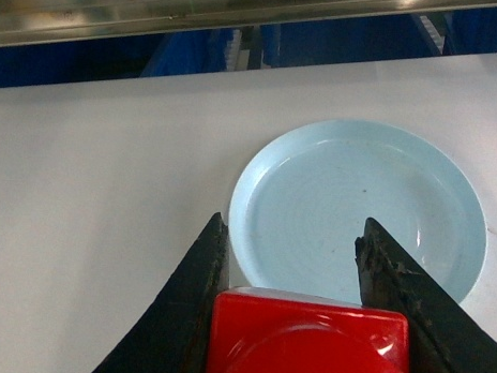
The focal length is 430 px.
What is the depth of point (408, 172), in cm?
35.2
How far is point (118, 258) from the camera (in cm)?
33.6
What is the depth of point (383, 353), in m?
0.068
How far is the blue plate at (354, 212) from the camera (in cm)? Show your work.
Actual size ≈ 18.5 cm
Edge pixels: (229, 212), (482, 212)
Size in the image = 482 − 229 = 253 px
Distance = focal length × actual size ÷ size in the image = 430 × 18.5 ÷ 253 = 31.4 cm
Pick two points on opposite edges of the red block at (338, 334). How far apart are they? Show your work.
Actual size ≈ 3.3 cm
Edge pixels: (210, 334), (408, 334)
Size in the image = 408 − 210 = 198 px
